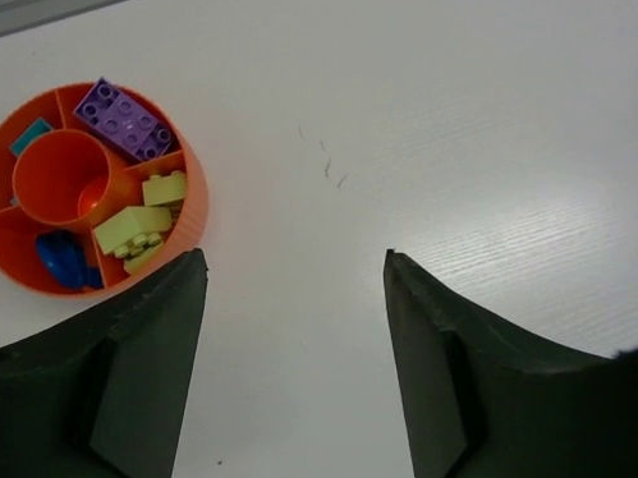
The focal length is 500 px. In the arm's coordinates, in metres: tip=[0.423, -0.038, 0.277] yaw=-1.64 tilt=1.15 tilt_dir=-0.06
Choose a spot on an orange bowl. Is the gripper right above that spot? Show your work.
Orange bowl: at (70, 182)
Spot straight below the gripper: (312, 315)
Error right in the image ≈ -0.178 m
Error up in the image ≈ 0.094 m
Image right, in the arm's axes = (cos(yaw), sin(yaw)) = (cos(-1.64), sin(-1.64)) = (-0.069, -0.998)
Image up, in the arm's axes = (-sin(yaw), cos(yaw)) = (0.998, -0.069)
Move = error right * image right + error up * image up = -0.178 * (-0.069, -0.998) + 0.094 * (0.998, -0.069) = (0.106, 0.171) m
Goal = tip + move = (0.423, -0.038) + (0.106, 0.171) = (0.529, 0.133) m
Distance to move = sqrt(0.106^2 + 0.171^2) = 0.201 m
Lined up (within 0.02 m)? 0.201 >= 0.02, so no
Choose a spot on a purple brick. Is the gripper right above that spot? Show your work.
Purple brick: at (113, 114)
Spot straight below the gripper: (312, 315)
Error right in the image ≈ -0.133 m
Error up in the image ≈ 0.128 m
Image right, in the arm's axes = (cos(yaw), sin(yaw)) = (cos(-1.64), sin(-1.64)) = (-0.069, -0.998)
Image up, in the arm's axes = (-sin(yaw), cos(yaw)) = (0.998, -0.069)
Move = error right * image right + error up * image up = -0.133 * (-0.069, -0.998) + 0.128 * (0.998, -0.069) = (0.137, 0.124) m
Goal = tip + move = (0.423, -0.038) + (0.137, 0.124) = (0.560, 0.086) m
Distance to move = sqrt(0.137^2 + 0.124^2) = 0.185 m
Lined up (within 0.02 m)? 0.185 >= 0.02, so no
